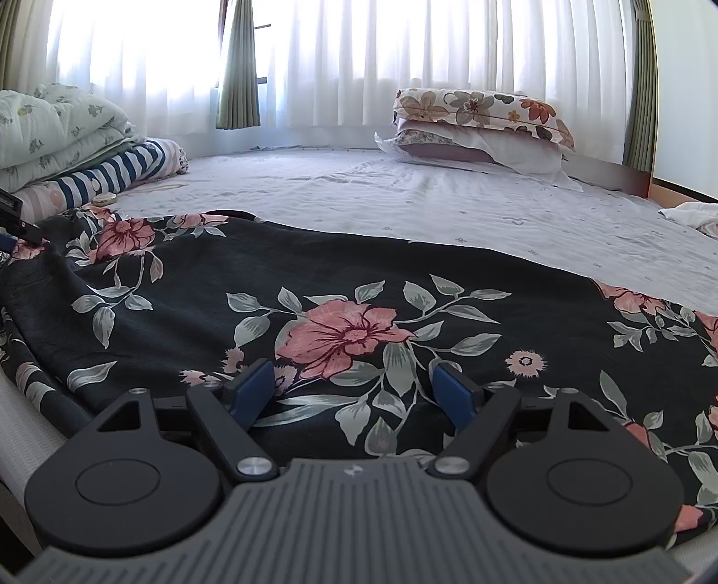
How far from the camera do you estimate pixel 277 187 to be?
61.4 centimetres

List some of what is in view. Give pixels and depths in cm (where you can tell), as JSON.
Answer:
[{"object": "pants", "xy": [313, 288], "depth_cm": 22.5}, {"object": "bed", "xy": [403, 197]}]

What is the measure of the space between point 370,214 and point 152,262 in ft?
0.924

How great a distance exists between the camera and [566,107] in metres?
1.289

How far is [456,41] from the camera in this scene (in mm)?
1280

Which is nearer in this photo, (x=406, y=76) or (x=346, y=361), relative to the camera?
(x=346, y=361)

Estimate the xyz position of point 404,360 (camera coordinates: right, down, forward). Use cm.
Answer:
(2.3, 3.4, 16.6)

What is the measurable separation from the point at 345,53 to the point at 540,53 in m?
1.014

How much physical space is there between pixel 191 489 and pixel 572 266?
14.72 inches

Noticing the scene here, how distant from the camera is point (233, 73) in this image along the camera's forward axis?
1430mm

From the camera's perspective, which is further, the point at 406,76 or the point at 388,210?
the point at 406,76

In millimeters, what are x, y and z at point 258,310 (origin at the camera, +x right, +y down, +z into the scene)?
(-60, 11, 199)

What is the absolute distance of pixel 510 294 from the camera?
0.231 metres

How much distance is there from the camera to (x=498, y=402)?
8.2 centimetres

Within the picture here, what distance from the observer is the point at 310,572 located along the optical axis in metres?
0.033

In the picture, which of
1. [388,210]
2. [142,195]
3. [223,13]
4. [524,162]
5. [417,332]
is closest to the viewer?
[417,332]

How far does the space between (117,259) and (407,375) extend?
0.794 feet

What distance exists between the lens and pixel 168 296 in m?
0.210
